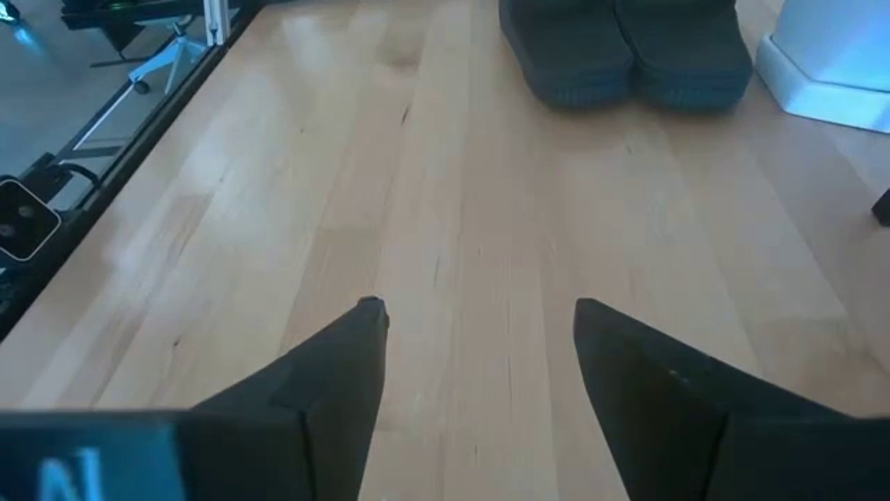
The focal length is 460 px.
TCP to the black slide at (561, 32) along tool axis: 12.5 inches
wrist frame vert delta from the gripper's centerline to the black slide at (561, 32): up 3.7 inches
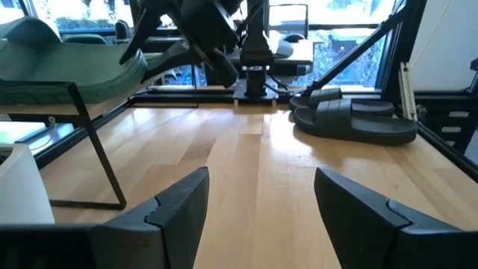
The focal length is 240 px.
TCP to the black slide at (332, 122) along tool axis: 14.4 inches
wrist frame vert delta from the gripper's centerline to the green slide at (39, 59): up 1.7 inches
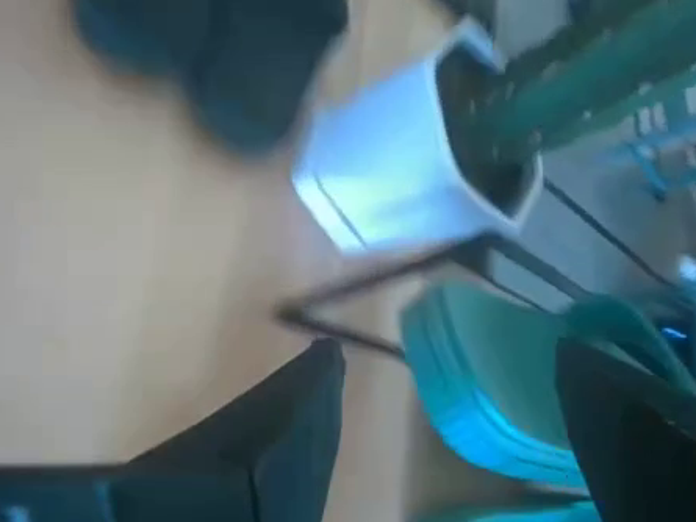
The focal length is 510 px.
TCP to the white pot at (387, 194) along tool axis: 9.8 inches
